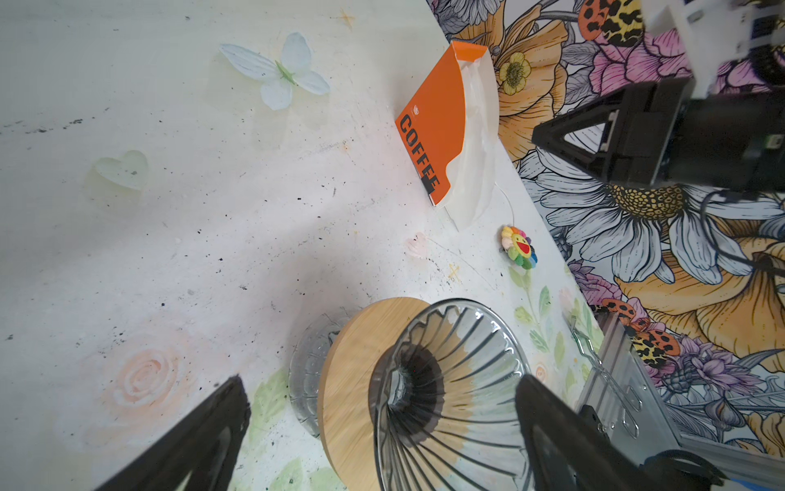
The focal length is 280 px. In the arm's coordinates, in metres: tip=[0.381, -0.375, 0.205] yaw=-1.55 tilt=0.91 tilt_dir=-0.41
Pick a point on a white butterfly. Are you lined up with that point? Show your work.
White butterfly: pixel (290, 72)
Where the gripper would land if it went straight down: (283, 360)
Offset right in the picture: about -0.025 m (measured in the arm's xy plane; from this camera angle, the point appears right of the landing spot)
Offset up in the picture: about 0.300 m
Picture right, in the arm's axes = (cos(yaw), sin(yaw)) = (cos(-1.55), sin(-1.55)) = (0.021, -1.000)
Picture up, in the arm's axes = (-sin(yaw), cos(yaw)) = (1.000, 0.021)
Move = offset right * picture right + offset up * picture up = -0.025 * (0.021, -1.000) + 0.300 * (1.000, 0.021) = (0.299, 0.031) m
Target = tip + move = (0.381, -0.375) + (0.299, 0.031) = (0.680, -0.344) m
Distance to move = sqrt(0.299^2 + 0.031^2) = 0.301 m
Lined up (within 0.02 m)? 0.301 >= 0.02, so no
